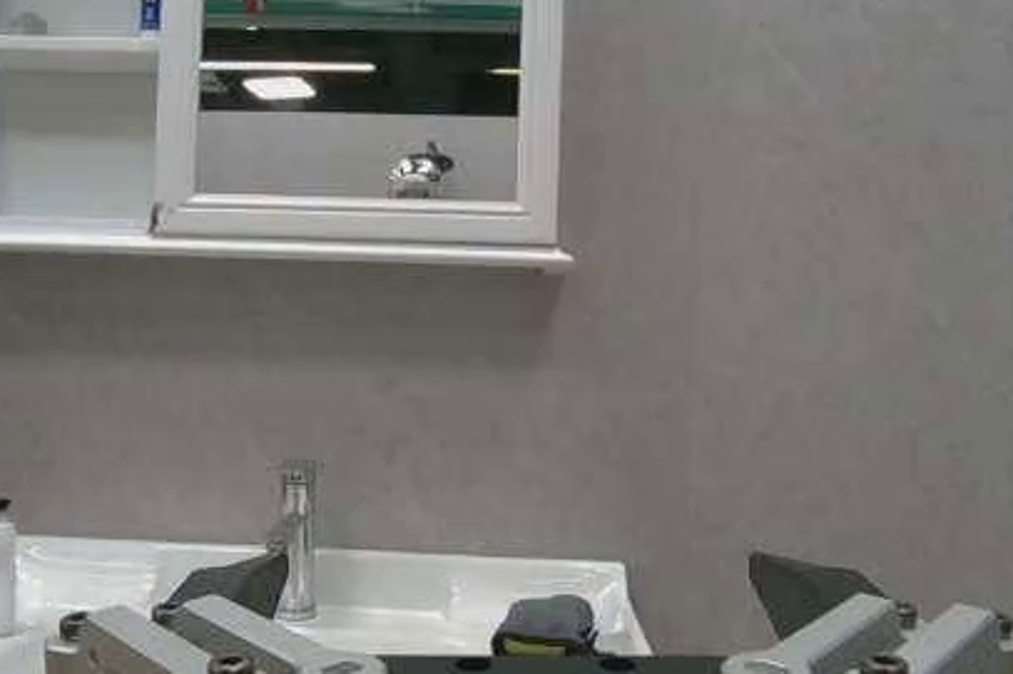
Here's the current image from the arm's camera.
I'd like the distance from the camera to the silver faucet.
Looks like 1156 mm.

